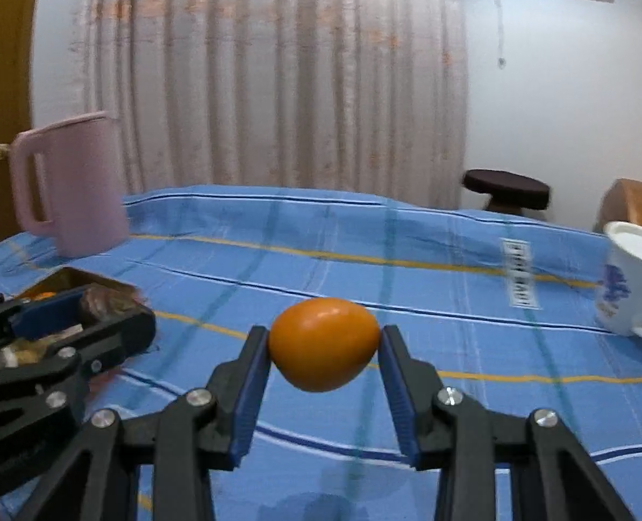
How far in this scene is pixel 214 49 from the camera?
997 millimetres

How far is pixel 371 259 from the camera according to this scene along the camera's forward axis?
1.241 feet

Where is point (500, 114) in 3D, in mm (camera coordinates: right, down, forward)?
(1361, -1098, 2049)

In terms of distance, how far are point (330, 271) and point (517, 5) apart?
266.5 centimetres

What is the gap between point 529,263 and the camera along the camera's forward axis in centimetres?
32.5

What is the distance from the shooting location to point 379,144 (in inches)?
67.95

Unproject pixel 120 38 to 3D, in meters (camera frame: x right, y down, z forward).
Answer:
(-0.653, -0.714, 0.733)

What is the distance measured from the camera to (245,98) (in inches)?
46.81

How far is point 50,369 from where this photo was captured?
77mm

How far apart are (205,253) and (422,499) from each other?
0.369 meters

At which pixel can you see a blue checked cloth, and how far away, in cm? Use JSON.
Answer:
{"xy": [440, 272], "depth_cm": 35.2}

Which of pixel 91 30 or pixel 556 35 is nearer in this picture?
pixel 91 30

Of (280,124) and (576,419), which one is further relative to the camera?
(280,124)

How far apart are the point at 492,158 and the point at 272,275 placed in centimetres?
245.2

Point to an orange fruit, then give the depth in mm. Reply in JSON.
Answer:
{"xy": [324, 351], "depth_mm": 107}

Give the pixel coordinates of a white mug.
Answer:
(636, 288)

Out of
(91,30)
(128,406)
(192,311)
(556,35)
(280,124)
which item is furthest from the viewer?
(556,35)

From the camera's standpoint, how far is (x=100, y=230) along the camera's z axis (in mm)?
423

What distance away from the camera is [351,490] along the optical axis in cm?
14.5

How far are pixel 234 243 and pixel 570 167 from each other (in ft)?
8.033

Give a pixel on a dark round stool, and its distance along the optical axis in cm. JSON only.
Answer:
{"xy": [507, 188], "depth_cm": 171.9}
